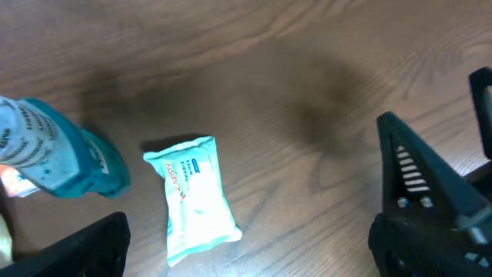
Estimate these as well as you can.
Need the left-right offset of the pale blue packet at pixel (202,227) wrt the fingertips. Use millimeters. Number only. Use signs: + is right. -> -47
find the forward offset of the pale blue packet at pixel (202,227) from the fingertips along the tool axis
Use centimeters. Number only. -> 12.5
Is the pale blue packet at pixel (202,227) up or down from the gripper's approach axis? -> down
